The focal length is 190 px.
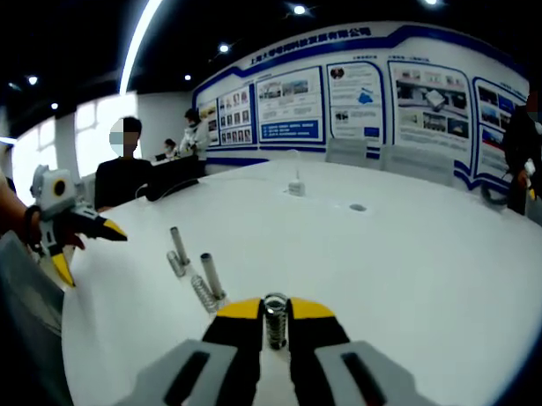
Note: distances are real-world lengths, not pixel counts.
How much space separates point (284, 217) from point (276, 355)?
27.8cm

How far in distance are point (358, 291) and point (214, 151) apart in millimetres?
4260

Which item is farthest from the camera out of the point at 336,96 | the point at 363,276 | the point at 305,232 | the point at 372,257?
the point at 336,96

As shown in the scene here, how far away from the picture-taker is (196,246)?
0.286 metres

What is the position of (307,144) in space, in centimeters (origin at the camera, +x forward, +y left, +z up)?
(237.0, -47.9, 78.4)

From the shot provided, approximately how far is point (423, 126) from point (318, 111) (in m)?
1.283

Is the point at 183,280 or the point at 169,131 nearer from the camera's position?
the point at 183,280

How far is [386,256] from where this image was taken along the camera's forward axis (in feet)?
0.734

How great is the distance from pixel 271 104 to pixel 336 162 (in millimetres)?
1406

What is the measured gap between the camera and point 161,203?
523mm

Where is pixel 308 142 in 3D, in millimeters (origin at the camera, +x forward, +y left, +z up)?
(2341, -499, 814)

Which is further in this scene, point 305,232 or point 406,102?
point 406,102

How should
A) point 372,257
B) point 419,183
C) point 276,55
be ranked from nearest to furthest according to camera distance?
point 372,257, point 419,183, point 276,55

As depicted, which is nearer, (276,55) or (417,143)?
(417,143)

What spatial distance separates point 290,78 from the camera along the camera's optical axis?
215.7 cm

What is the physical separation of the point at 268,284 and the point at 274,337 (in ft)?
0.283

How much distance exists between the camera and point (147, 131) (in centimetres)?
349.5

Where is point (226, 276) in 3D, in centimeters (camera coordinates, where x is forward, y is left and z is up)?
(21.8, 5.8, -9.2)

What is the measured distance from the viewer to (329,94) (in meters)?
1.896

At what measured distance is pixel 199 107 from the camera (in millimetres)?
3957

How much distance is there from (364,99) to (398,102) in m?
0.400

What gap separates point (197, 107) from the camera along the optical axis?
402.7 cm

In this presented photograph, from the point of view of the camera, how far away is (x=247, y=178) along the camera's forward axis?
736 mm
